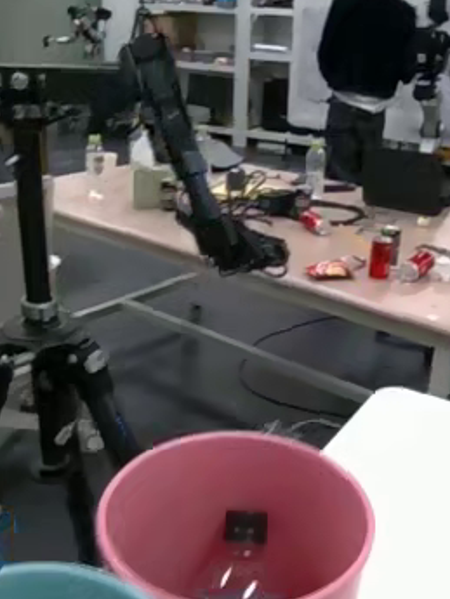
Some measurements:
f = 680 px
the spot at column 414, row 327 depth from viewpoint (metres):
1.499
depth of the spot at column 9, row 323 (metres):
0.877
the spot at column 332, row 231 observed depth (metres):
2.091
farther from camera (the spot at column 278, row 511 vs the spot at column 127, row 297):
spot at column 127, row 297
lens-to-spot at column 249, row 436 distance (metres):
0.474
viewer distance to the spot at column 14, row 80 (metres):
0.730
